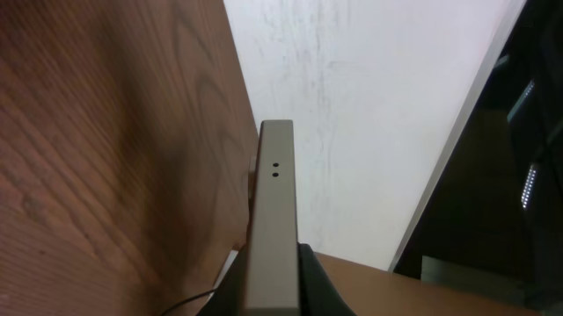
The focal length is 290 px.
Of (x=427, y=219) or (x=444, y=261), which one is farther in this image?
(x=444, y=261)

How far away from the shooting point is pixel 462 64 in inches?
14.80

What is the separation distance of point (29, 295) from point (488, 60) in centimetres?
55.0

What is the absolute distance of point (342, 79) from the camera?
1.478 feet

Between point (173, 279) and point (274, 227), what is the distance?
1.404 ft

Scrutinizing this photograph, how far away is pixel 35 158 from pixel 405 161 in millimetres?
537

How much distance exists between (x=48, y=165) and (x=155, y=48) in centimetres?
15.9

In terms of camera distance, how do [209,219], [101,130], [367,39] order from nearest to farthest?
[101,130] < [367,39] < [209,219]

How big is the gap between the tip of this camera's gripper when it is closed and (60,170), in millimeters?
244

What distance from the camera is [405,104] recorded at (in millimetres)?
450

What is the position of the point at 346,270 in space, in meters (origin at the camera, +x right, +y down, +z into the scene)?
(0.214, 0.383, 0.973)

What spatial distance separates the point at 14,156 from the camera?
0.212m

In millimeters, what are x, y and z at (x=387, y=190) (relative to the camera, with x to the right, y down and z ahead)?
(230, 69, 631)

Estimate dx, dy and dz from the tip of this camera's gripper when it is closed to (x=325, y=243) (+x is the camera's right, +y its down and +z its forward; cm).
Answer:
(14.4, 25.3, 86.6)

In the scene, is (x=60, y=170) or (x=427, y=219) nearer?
(x=60, y=170)

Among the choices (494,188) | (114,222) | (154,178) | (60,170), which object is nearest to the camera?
(60,170)

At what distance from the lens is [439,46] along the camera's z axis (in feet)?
1.207

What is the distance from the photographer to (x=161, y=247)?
0.395 metres

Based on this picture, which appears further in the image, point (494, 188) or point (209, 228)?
point (494, 188)

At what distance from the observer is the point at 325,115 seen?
522 mm

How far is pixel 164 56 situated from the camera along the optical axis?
329 millimetres

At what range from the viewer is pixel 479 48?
1.162 feet

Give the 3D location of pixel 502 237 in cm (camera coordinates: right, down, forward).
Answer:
(56.2, 20.2, 72.4)

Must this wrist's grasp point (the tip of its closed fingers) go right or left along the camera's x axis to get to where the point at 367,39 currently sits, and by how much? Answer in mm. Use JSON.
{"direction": "right", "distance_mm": 115}

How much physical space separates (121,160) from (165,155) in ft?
0.220

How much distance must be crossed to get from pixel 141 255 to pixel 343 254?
0.762 meters

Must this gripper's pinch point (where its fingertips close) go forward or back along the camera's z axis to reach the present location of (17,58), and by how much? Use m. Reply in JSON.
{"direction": "forward", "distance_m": 0.106}
